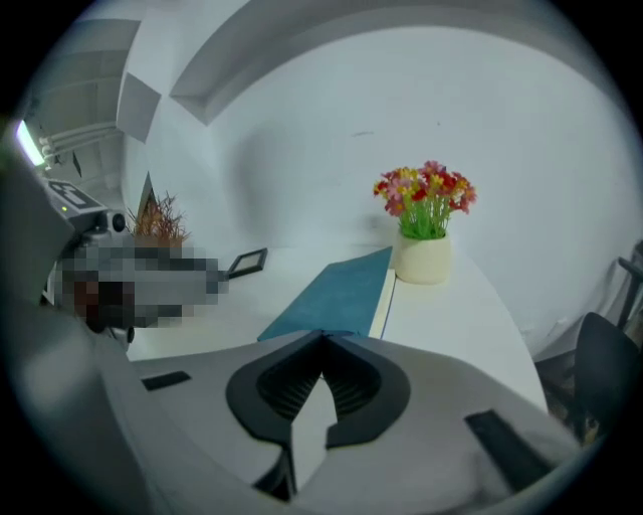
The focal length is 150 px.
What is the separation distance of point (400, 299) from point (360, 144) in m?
0.327

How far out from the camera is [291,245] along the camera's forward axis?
498 mm

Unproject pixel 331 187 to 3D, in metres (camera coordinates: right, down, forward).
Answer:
(0.021, -0.175, 0.363)

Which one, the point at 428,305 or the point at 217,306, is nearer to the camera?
the point at 428,305

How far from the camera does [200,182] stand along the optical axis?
441mm

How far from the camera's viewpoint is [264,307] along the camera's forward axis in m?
0.261

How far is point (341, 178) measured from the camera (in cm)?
34.3

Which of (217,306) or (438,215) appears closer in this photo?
(438,215)

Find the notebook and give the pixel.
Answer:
[342,293]

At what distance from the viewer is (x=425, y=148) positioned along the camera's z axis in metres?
0.240

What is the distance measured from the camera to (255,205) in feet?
1.590

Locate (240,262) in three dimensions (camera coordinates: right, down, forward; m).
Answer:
(-0.262, 0.017, 0.451)

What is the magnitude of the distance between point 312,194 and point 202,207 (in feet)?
1.400

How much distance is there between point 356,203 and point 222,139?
0.534 meters

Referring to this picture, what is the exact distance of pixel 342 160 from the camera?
0.322 meters

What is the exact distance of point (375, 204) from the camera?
34.1 cm

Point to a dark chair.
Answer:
[603,372]

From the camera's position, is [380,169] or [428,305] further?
[380,169]

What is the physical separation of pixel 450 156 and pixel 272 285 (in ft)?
1.550
